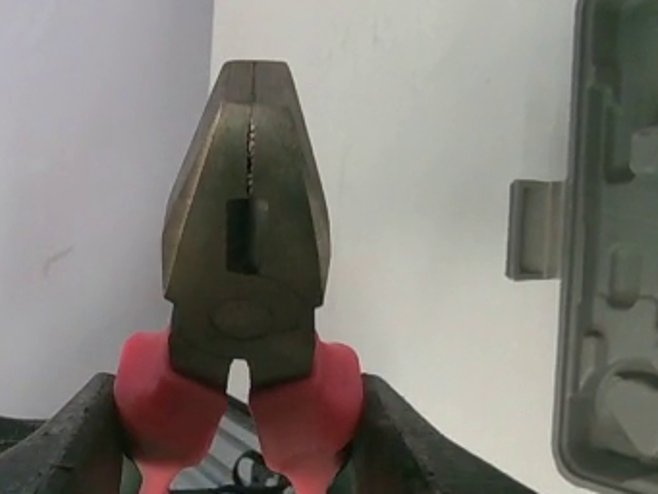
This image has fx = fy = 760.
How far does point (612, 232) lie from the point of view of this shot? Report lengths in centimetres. 31.2
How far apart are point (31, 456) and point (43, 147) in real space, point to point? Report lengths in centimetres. 61.3
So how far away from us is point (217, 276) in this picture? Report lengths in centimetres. 11.4
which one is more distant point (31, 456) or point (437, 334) point (437, 334)
